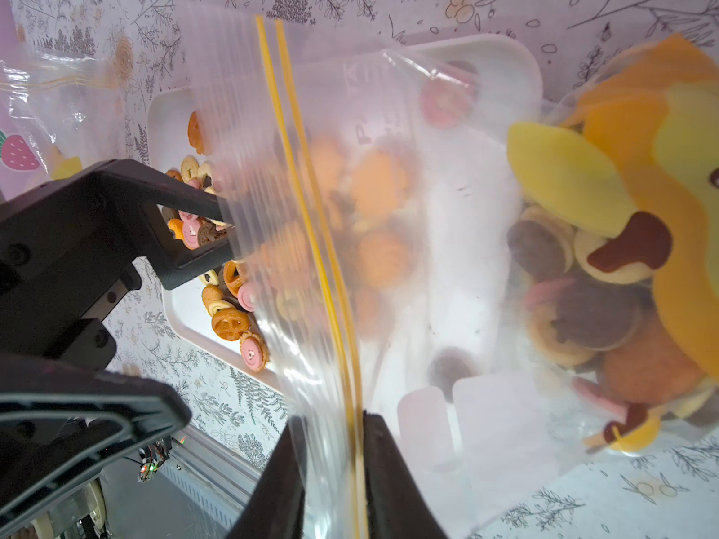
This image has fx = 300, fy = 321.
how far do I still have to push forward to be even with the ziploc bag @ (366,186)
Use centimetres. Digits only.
15.2
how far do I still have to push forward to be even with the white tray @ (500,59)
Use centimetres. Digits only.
13.0
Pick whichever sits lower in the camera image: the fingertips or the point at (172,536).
the point at (172,536)
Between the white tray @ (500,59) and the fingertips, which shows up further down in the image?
the fingertips
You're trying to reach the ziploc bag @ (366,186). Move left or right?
right
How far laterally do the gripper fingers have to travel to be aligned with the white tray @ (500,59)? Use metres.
right by 0.089
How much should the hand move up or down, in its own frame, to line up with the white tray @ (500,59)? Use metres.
up by 0.107
